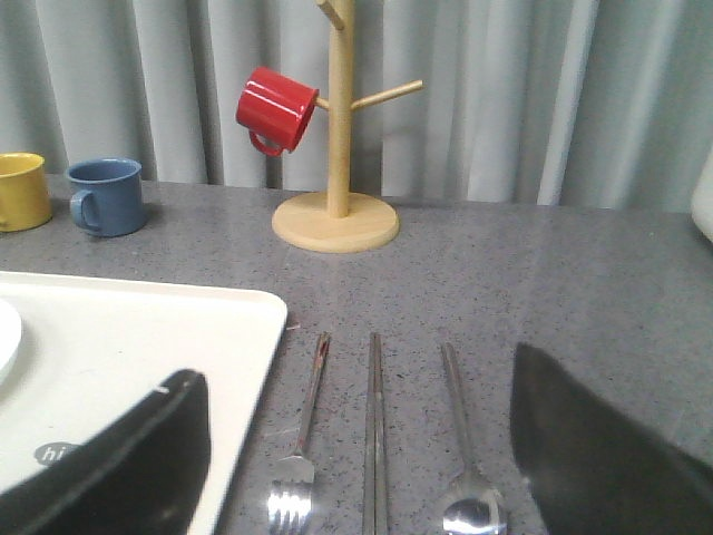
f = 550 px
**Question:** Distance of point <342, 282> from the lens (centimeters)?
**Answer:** 53.0 cm

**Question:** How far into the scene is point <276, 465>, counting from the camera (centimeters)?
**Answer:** 33.6 cm

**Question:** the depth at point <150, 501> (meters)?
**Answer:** 0.088 m

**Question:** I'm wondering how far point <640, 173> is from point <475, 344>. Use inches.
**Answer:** 15.6 in

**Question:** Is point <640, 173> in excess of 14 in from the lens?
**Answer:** yes

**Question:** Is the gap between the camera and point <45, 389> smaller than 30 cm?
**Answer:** no

